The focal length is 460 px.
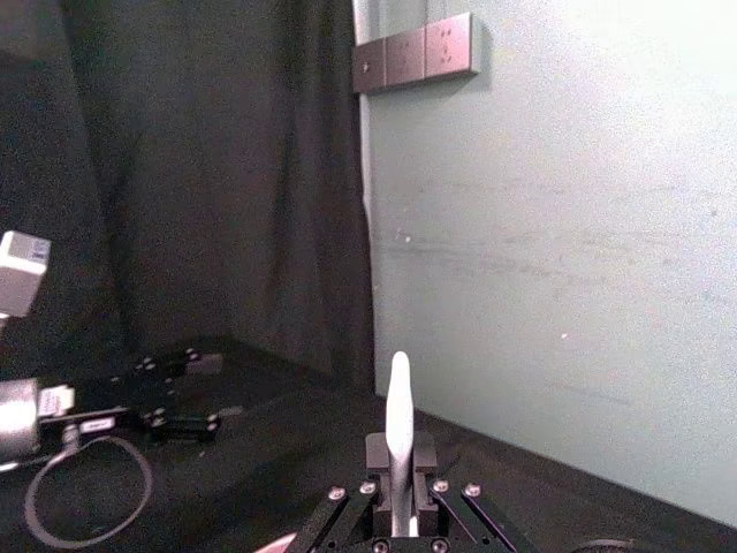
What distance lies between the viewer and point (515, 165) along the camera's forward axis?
0.755m

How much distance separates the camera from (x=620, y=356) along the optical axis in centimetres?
69.8

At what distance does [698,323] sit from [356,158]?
0.651m

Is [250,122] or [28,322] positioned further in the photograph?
[250,122]

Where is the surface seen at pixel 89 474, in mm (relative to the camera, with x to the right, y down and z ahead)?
(-294, 208, 474)

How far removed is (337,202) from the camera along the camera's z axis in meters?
0.937

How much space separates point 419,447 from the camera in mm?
145

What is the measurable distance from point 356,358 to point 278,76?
0.593m

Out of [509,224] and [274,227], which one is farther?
[274,227]

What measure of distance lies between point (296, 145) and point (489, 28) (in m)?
0.405

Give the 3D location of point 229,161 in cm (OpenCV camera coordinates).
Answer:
(-25.9, -21.7, 84.9)

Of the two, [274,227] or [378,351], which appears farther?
[378,351]

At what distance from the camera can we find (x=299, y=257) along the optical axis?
946 millimetres

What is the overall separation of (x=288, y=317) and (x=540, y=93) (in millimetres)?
629

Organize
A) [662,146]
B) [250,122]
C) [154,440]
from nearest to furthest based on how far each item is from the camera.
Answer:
[154,440]
[662,146]
[250,122]

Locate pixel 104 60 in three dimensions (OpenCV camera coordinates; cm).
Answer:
(-41.4, -34.1, 70.6)

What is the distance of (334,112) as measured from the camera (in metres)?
0.903

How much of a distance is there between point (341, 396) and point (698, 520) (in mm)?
404

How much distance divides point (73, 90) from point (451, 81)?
61.4cm

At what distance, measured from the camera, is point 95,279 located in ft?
2.482

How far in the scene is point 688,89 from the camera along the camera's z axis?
588 mm

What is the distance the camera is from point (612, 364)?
0.707 m

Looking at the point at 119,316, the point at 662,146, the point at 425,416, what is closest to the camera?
the point at 425,416
